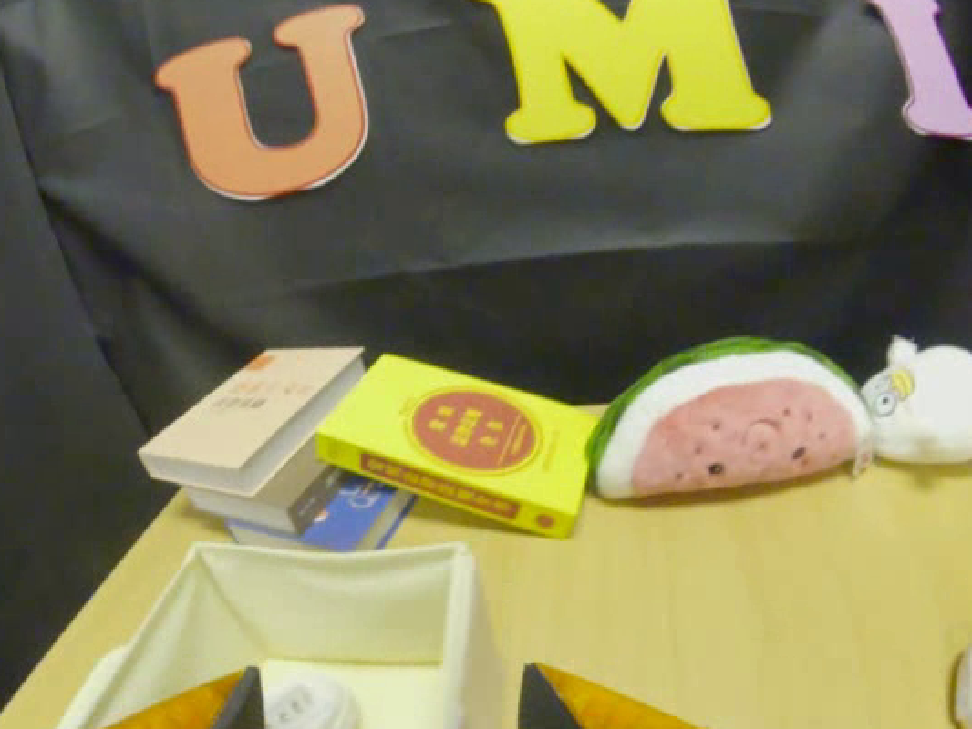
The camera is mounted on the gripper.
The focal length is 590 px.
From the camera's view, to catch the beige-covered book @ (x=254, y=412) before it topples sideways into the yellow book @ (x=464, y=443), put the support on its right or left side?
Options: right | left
right
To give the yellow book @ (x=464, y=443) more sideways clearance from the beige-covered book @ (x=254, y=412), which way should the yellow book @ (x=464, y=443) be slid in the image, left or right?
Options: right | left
right
